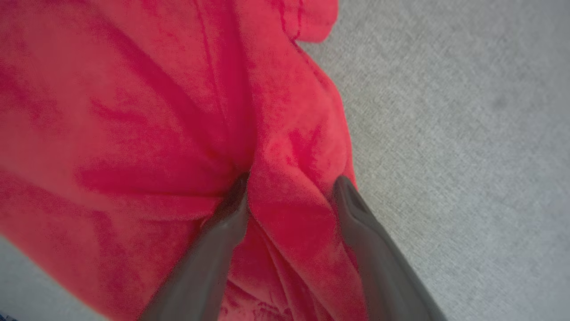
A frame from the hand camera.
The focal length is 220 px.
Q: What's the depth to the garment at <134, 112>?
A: About 0.094 m.
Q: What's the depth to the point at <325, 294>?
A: About 0.094 m.
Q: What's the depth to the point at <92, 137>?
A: About 0.092 m.
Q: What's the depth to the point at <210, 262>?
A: About 0.068 m.
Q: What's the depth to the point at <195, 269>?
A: About 0.063 m.
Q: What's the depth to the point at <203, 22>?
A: About 0.087 m.
